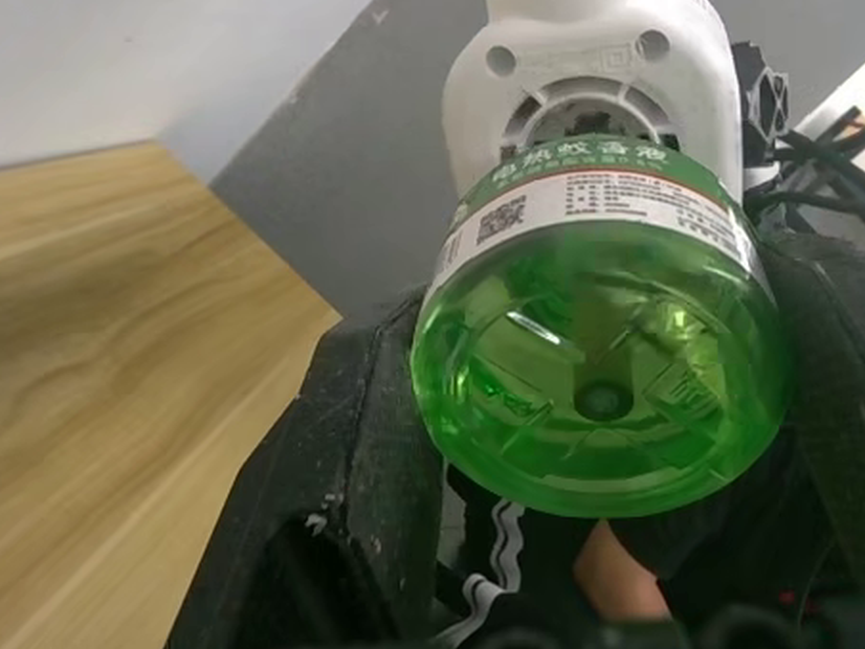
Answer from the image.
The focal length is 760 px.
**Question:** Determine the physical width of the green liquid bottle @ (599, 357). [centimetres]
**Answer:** Around 4.1 cm across.

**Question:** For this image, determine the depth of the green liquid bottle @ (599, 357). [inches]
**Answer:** I'd say 3.4 in.

